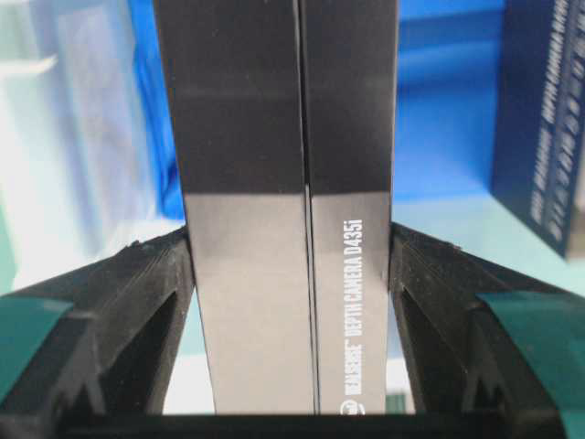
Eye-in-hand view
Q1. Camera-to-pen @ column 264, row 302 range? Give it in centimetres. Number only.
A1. can't see any pen

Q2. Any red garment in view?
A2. no

